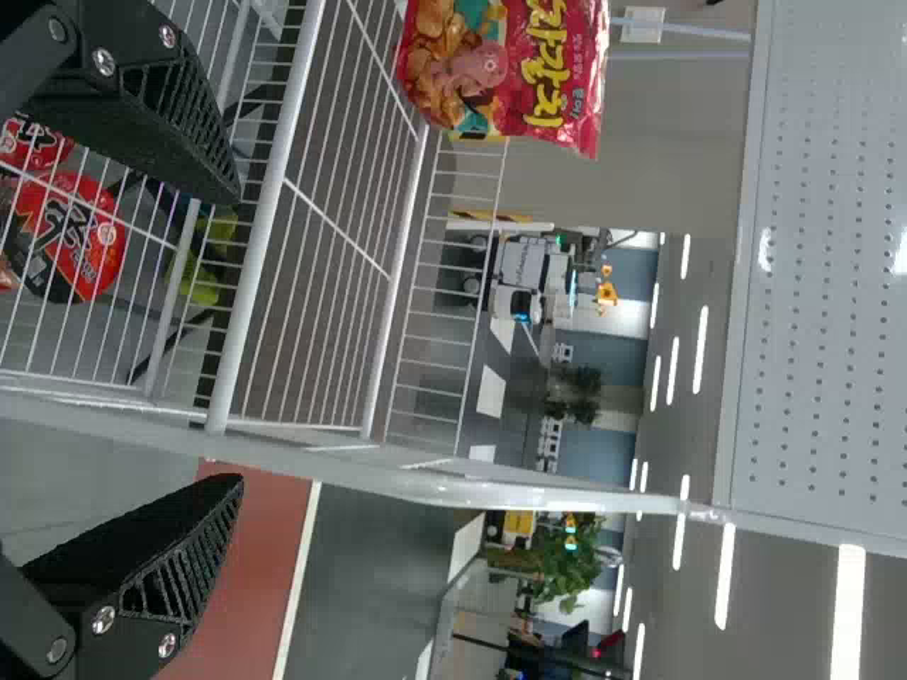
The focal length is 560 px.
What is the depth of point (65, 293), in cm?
57.6
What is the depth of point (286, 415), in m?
0.44
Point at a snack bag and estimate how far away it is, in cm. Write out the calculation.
Position in the image: (517, 72)
Endpoints: (395, 61), (604, 79)
Span in the image = √((604 − 395)² + (79 − 61)²) = 210 px
True span ≈ 21.8 cm
Depth = focal length × true span / span in the image = 560 × 21.8 / 210 = 58.1 cm
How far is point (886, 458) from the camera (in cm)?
49.1
